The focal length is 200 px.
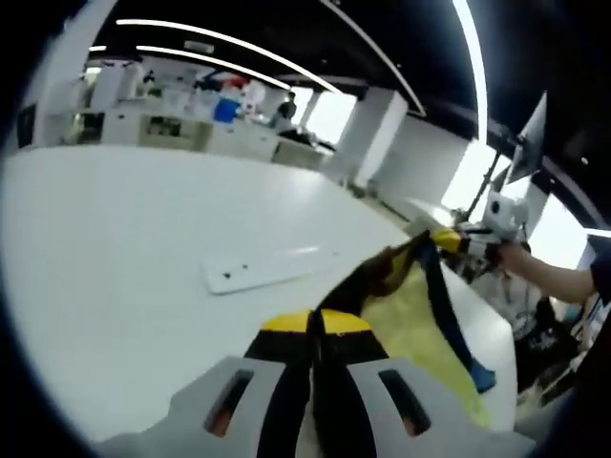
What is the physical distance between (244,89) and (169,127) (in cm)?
283.5

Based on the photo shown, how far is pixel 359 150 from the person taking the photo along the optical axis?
398.2 cm

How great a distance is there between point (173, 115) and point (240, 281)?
2000 millimetres

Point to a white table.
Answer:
(124, 248)

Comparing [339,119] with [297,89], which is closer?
[339,119]

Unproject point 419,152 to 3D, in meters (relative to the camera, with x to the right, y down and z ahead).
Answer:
(2.491, -1.699, 4.084)

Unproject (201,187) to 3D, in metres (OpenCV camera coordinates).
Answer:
(-0.257, -0.086, 0.413)

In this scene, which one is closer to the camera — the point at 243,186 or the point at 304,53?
the point at 243,186

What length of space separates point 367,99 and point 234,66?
428.5 centimetres

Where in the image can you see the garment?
(420, 334)

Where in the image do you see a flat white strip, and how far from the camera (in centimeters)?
(272, 267), 29.4 centimeters

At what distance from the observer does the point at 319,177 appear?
3.149 ft

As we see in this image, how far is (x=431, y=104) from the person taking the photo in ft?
10.748

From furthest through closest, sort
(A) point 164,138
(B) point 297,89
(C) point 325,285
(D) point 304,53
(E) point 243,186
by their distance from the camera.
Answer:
(B) point 297,89
(D) point 304,53
(A) point 164,138
(E) point 243,186
(C) point 325,285

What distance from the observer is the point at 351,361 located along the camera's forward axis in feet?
0.206

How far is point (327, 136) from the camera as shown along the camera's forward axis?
506.2 cm

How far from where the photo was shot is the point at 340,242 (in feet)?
1.497

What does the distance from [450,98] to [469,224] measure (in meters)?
4.014

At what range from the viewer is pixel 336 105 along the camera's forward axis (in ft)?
16.185

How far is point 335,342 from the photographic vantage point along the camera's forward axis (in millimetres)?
75
